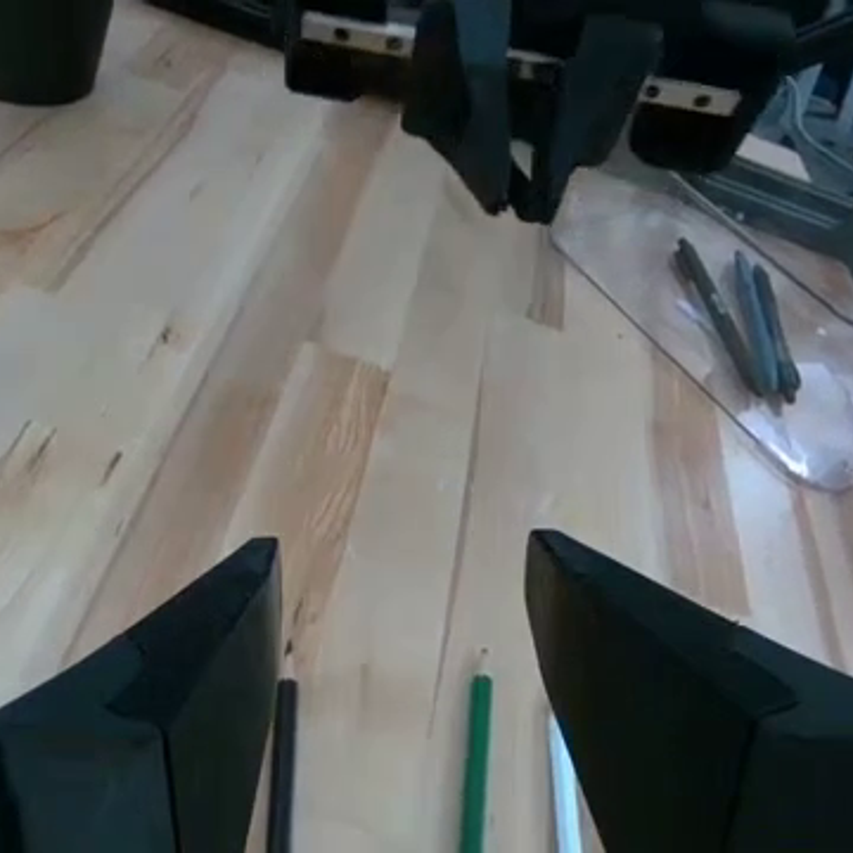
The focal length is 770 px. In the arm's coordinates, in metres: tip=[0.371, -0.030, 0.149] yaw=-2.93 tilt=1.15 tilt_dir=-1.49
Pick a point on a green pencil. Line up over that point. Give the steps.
Green pencil: at (477, 749)
Where the gripper would land: below the picture
Error right in the picture ~ 0.081 m
Error up in the picture ~ 0.040 m
Picture right, in the arm's axes = (cos(yaw), sin(yaw)) = (cos(-2.93), sin(-2.93)) = (-0.978, -0.210)
Picture up, in the arm's axes = (-sin(yaw), cos(yaw)) = (0.210, -0.978)
Move = error right * picture right + error up * picture up = 0.081 * (-0.978, -0.210) + 0.040 * (0.210, -0.978) = (-0.071, -0.056) m
Target = tip + move = (0.371, -0.030) + (-0.071, -0.056) = (0.300, -0.086) m
Length of the move = sqrt((-0.071)**2 + (-0.056)**2) = 0.090 m
Already lined up (within 0.02 m)? 0.090 >= 0.02, so no
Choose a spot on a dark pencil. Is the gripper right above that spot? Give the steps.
Dark pencil: at (283, 771)
Where the gripper would land: below the picture
Error right in the picture ~ 0.017 m
Error up in the picture ~ 0.027 m
Picture right, in the arm's axes = (cos(yaw), sin(yaw)) = (cos(-2.93), sin(-2.93)) = (-0.978, -0.210)
Picture up, in the arm's axes = (-sin(yaw), cos(yaw)) = (0.210, -0.978)
Move = error right * picture right + error up * picture up = 0.017 * (-0.978, -0.210) + 0.027 * (0.210, -0.978) = (-0.011, -0.030) m
Target = tip + move = (0.371, -0.030) + (-0.011, -0.030) = (0.360, -0.060) m
Length of the move = sqrt((-0.011)**2 + (-0.030)**2) = 0.032 m
Lined up (within 0.02 m)? 0.032 >= 0.02, so no
